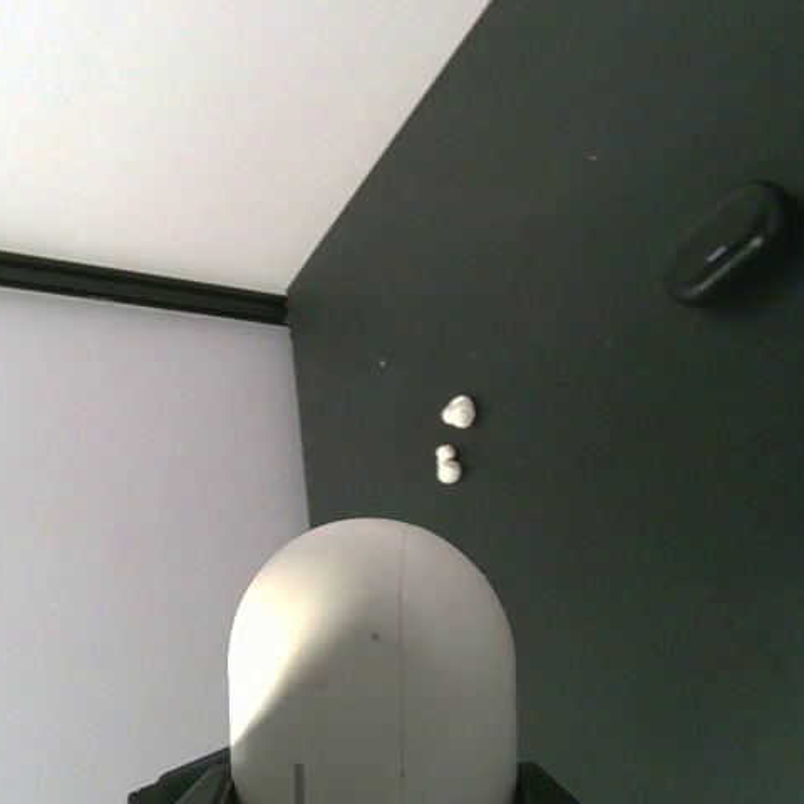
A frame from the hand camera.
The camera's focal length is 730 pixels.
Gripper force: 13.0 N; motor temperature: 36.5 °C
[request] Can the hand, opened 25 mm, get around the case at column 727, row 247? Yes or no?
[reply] No
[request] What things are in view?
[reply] A glossy black rounded object, small white pieces, a dark surface, pale walls or panels with a dark strip, and a large pale rounded part at the bottom edge.
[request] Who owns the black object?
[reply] The photo can't show who owns it.
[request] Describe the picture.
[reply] A wrist or gripper camera looks over a dark surface with a black rounded object and a few small white pieces on it, beside pale panels, with a large pale rounded part in the foreground.
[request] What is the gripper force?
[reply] 13.0 N
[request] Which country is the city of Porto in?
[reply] Portugal
